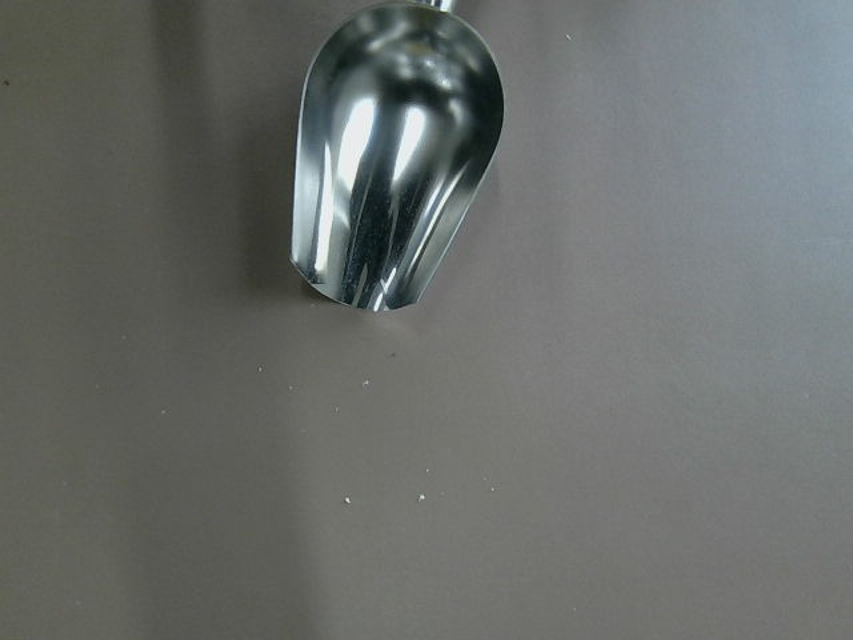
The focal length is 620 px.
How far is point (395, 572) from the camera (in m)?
0.327
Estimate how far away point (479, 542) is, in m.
0.330
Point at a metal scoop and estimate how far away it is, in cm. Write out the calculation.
Pixel: (401, 120)
Opposite edges: (297, 144), (488, 163)
Apparent span = √((488 − 297)² + (163 − 144)²) = 192 px
True span ≈ 9.3 cm
Depth = focal length × true span ÷ apparent span = 620 × 9.3 ÷ 192 = 30.0 cm
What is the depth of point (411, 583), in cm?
32.7
